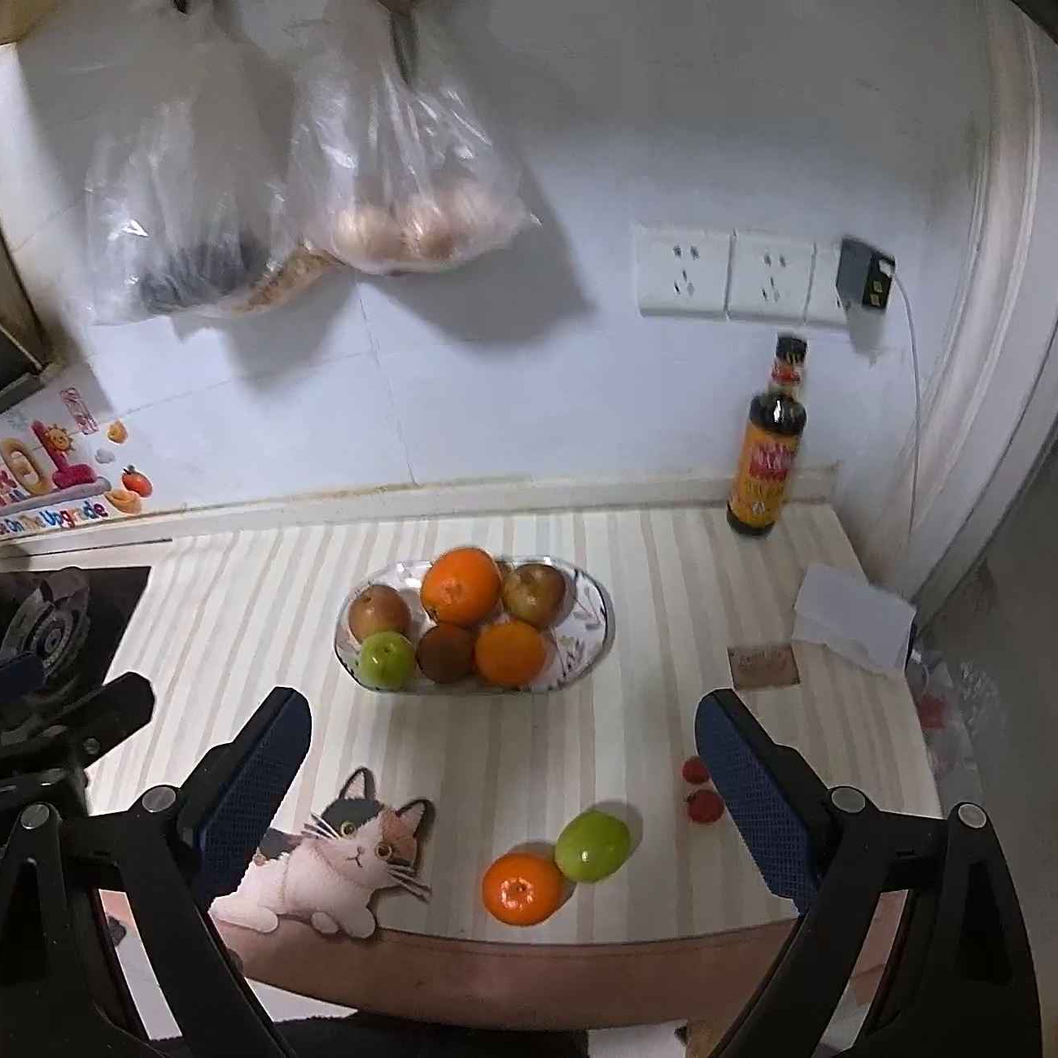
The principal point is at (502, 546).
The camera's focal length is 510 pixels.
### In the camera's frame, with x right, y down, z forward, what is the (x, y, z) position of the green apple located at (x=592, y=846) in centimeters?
[6.7, 21.4, 32.2]

